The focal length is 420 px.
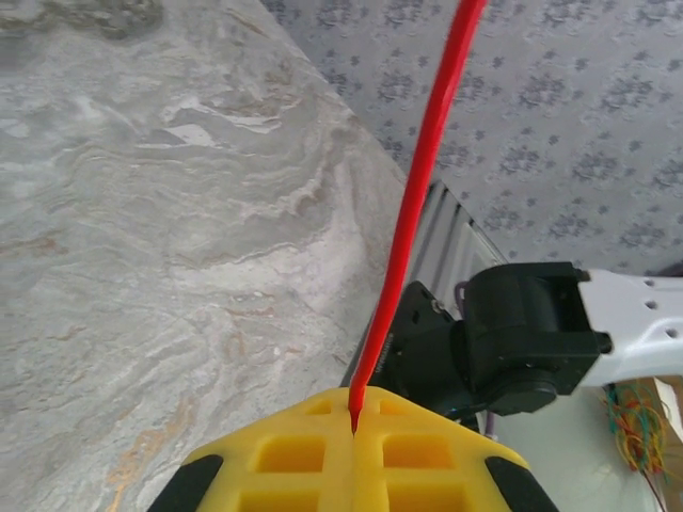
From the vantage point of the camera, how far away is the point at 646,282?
259mm

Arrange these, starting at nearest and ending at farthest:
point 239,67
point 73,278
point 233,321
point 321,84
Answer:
point 73,278 < point 233,321 < point 239,67 < point 321,84

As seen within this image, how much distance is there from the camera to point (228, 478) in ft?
0.192

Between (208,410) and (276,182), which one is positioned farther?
(276,182)

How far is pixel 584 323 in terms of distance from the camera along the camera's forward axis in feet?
0.804

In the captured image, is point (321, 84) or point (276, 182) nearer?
point (276, 182)

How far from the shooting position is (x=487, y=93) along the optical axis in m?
0.498

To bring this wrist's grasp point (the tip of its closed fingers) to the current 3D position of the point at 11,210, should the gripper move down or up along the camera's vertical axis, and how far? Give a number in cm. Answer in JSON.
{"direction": "up", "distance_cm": 5.8}

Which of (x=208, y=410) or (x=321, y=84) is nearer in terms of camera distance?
(x=208, y=410)

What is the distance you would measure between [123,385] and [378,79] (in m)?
0.462

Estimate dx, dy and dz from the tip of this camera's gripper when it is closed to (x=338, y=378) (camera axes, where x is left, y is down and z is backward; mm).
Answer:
(7, 53, -211)

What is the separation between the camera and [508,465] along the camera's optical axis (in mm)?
61

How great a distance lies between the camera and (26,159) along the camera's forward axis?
0.726 ft

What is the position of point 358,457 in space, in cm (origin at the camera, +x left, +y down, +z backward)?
(-0.2, 3.1, -6.4)

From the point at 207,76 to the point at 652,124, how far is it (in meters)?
0.464

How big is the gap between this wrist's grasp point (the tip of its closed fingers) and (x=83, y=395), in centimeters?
16.3

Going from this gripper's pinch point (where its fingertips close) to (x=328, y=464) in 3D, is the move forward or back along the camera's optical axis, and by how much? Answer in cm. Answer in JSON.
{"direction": "back", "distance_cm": 3.1}

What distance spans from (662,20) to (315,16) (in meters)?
0.370

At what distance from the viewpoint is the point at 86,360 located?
201 mm

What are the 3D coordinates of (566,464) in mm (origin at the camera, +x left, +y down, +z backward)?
(-255, 242, -481)

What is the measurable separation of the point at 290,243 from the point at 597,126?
1.270ft

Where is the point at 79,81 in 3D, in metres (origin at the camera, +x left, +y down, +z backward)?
(0.170, -0.111, -0.263)

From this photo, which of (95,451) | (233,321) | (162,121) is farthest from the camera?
(162,121)

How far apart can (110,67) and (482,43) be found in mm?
383

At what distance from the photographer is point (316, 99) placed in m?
0.449

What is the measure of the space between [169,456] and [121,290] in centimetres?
9.0

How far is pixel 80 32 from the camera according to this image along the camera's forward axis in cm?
28.0
